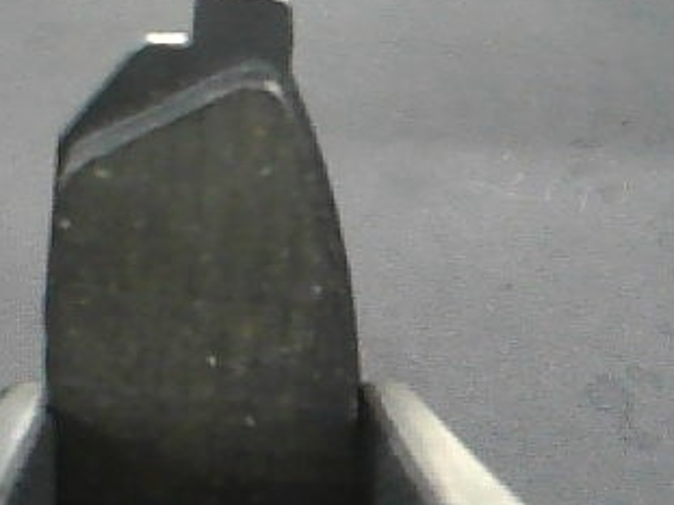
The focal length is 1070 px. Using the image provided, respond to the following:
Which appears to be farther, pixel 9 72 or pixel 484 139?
pixel 9 72

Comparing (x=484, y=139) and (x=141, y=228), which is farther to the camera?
(x=484, y=139)

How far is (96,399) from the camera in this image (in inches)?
4.72

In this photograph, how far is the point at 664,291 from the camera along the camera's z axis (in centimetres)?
57.1

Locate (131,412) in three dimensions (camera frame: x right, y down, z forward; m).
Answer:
(-0.023, 0.018, 0.120)

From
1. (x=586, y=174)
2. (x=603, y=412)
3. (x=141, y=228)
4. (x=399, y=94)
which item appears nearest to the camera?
(x=141, y=228)

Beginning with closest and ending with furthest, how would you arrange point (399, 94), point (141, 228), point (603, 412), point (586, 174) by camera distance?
point (141, 228) → point (603, 412) → point (586, 174) → point (399, 94)

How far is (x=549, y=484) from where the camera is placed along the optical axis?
471 mm

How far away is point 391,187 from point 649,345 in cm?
17.3

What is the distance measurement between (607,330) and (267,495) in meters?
0.444

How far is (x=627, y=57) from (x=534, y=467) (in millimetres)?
385

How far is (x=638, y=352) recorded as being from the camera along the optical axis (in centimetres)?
53.6

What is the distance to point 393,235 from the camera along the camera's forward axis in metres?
0.603

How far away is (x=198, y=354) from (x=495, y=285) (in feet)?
1.514

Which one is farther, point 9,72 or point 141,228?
point 9,72

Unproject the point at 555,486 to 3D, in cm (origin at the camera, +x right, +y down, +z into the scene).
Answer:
(9.0, 9.7, 47.0)

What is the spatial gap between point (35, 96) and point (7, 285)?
20.3 centimetres

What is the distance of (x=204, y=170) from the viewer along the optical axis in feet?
0.385

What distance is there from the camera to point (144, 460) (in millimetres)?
121

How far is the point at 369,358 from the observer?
52.6 cm

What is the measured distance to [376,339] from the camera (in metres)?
0.536

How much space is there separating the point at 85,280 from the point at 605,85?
66.1 centimetres

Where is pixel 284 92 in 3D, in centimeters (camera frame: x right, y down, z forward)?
(-0.6, -1.8, 11.7)
